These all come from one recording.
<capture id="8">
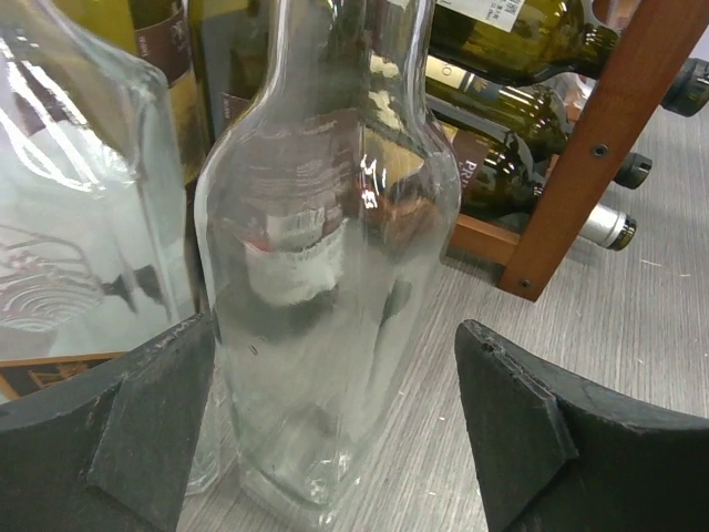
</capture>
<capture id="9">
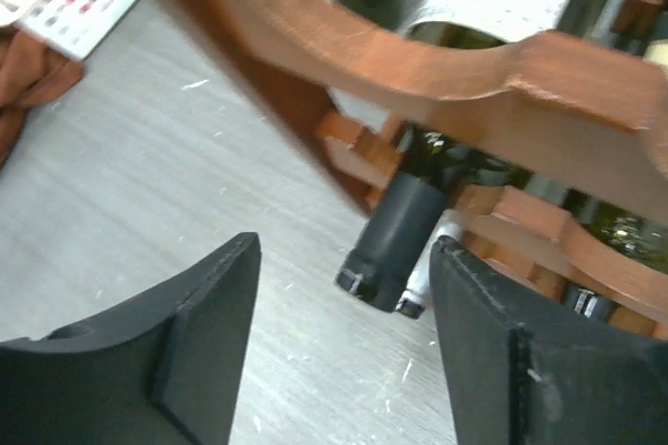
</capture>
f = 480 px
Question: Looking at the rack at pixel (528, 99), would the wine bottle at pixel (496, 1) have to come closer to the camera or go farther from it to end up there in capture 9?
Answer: closer

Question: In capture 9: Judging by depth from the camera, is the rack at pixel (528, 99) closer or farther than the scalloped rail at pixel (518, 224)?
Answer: closer

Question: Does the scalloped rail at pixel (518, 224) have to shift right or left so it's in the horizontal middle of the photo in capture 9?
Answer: left

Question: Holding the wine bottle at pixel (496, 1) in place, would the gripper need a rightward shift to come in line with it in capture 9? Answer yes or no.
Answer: yes

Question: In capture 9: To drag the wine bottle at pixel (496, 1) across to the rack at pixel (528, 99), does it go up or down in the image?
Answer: down

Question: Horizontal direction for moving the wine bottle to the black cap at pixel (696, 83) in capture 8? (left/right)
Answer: right

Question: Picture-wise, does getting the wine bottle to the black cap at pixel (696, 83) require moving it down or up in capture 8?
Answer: up

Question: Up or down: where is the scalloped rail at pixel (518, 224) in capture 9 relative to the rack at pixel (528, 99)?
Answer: down

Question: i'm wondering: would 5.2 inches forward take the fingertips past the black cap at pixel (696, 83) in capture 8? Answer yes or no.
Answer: no

